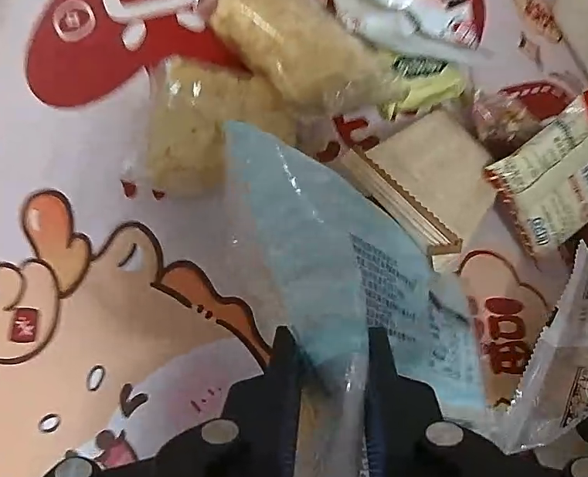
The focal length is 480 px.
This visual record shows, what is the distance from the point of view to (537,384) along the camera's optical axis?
7.03 inches

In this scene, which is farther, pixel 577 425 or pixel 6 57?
pixel 6 57

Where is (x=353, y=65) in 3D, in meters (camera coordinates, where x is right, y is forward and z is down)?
(0.028, 0.213, -0.081)

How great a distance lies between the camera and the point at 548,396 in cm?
17.2

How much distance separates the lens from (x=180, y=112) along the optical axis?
0.204 m

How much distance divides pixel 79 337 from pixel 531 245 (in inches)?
9.10

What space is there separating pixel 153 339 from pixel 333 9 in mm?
188

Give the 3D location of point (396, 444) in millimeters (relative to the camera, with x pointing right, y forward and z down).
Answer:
(19, 81, 38)

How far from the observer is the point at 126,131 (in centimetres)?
22.8

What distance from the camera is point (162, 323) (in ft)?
0.677

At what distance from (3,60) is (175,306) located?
0.178m

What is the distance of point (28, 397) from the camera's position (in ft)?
0.605

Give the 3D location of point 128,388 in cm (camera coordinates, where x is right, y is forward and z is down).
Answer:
(-7.4, 19.5, 6.7)

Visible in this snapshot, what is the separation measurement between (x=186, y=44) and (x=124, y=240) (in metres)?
0.117

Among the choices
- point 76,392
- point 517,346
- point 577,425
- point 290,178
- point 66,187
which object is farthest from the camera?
point 517,346

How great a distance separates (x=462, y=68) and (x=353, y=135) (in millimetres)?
83

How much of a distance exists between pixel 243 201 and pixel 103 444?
0.134m

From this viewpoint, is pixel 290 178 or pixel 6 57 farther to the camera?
pixel 6 57

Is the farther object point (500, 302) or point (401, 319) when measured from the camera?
point (500, 302)

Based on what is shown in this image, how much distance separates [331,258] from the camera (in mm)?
125

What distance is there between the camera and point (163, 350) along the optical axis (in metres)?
0.203

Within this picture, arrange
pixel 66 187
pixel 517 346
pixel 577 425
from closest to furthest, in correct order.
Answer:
pixel 577 425 < pixel 66 187 < pixel 517 346

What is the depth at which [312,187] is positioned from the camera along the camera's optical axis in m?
0.135
